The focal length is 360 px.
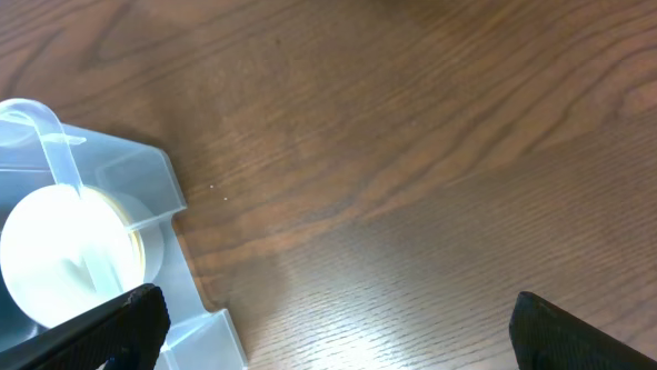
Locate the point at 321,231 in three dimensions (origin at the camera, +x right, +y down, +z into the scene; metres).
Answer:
(-0.006, 0.042, 0.322)

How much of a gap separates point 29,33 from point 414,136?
395mm

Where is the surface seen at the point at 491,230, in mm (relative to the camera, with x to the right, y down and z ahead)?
(136, 38, 297)

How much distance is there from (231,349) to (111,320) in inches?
11.64

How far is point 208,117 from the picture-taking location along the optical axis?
0.337m

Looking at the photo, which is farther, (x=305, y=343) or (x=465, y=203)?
(x=305, y=343)

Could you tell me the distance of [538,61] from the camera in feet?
0.939

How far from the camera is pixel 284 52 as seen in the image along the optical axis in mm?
322

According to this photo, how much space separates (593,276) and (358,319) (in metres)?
0.196

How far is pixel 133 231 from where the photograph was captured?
0.282 m

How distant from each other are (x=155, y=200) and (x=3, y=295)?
0.158 metres

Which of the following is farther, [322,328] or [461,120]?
[322,328]

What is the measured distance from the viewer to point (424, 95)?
11.92 inches

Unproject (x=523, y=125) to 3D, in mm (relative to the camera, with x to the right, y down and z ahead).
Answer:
(159, -49, 290)

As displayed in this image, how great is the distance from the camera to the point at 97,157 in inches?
10.72

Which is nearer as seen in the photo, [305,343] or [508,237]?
[508,237]

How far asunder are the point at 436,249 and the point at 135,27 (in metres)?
0.348

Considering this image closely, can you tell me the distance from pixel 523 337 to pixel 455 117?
23.9 centimetres

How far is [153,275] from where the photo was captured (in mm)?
321

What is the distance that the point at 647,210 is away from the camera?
27.7 cm

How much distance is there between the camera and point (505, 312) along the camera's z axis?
0.978 ft
